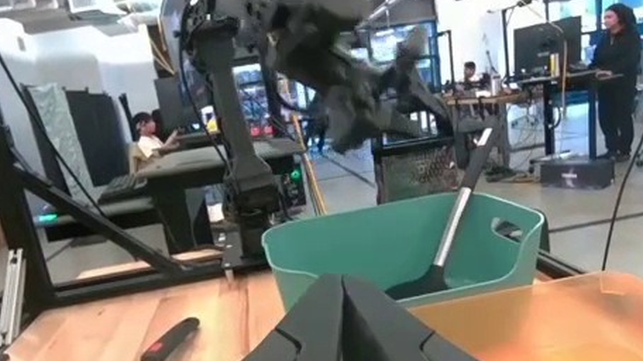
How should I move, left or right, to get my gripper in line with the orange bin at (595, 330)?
That's right.
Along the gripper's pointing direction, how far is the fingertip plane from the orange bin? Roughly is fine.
That'd be 27 cm.
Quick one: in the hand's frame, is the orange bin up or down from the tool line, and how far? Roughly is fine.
Moving 20 cm down aligns it.
